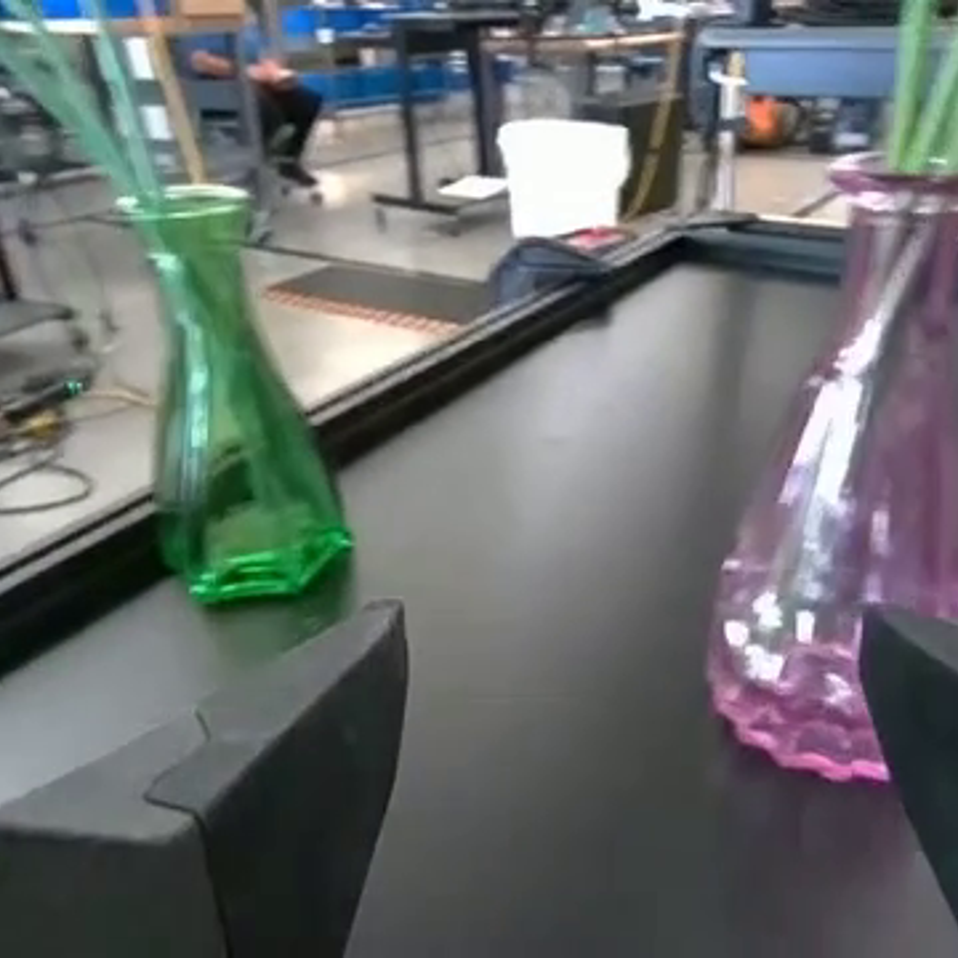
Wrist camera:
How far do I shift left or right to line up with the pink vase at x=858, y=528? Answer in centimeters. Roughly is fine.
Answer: 6 cm right
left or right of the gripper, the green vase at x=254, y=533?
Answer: Left
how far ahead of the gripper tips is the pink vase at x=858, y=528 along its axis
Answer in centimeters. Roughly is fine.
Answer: 8 cm
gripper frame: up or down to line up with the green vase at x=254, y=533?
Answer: Down
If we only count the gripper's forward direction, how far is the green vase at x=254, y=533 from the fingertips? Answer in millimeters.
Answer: 170 mm
